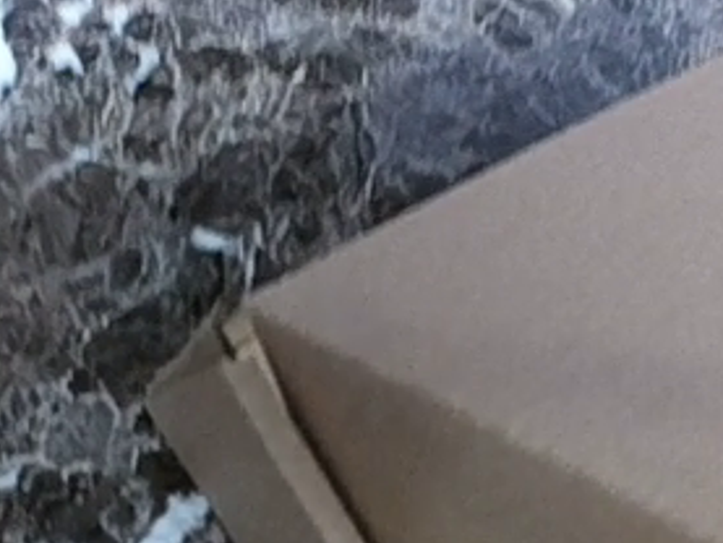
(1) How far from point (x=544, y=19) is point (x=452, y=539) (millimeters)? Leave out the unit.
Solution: 179
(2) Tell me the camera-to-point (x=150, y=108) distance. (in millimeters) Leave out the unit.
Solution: 179
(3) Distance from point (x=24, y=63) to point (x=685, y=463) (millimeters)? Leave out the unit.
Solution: 144
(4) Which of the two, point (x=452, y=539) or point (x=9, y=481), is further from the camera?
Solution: point (x=9, y=481)
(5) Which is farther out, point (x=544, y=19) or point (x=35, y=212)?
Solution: point (x=544, y=19)
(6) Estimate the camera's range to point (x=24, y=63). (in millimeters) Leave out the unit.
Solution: 168
